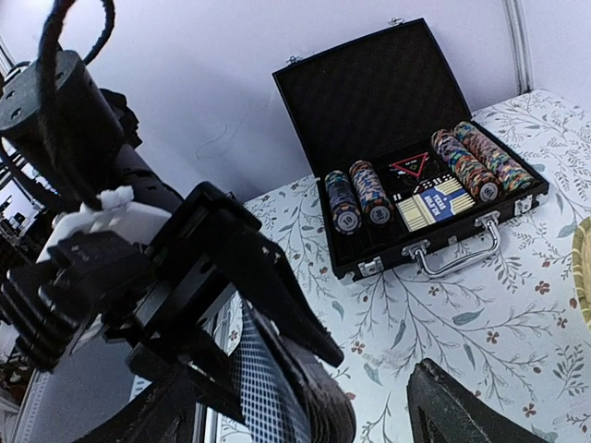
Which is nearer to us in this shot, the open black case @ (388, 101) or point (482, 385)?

Point (482, 385)

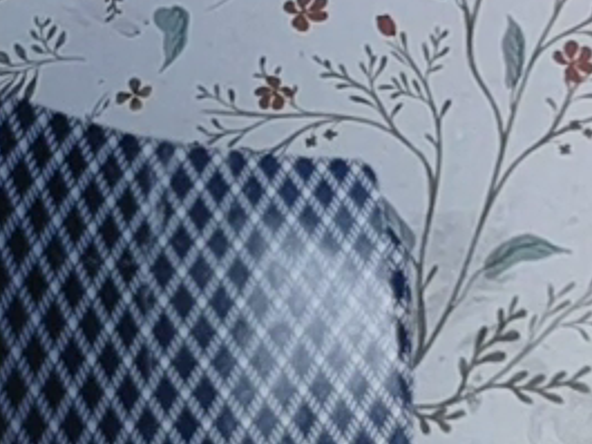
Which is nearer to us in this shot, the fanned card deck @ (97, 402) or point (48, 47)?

The fanned card deck @ (97, 402)

